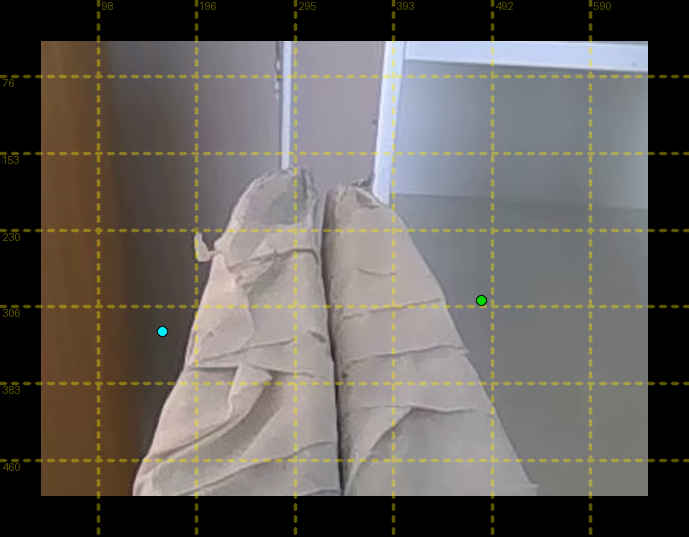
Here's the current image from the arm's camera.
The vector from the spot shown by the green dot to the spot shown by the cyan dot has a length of 52.5 centimeters.
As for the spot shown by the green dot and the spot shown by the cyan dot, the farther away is the spot shown by the green dot.
